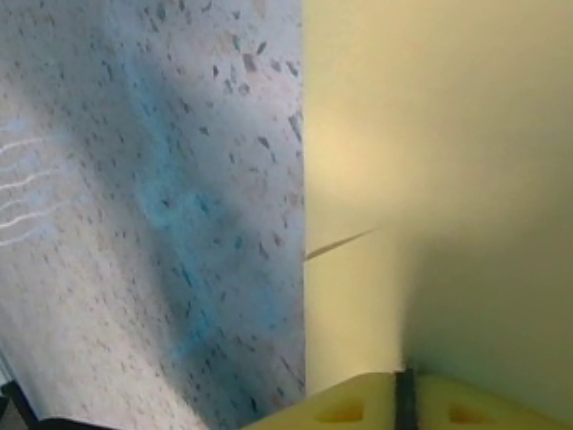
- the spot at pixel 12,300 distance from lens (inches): 17.1
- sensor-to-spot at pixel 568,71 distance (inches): 2.3
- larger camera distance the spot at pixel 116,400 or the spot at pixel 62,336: spot at pixel 62,336
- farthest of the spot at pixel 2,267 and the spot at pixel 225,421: spot at pixel 2,267
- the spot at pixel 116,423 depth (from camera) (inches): 11.4
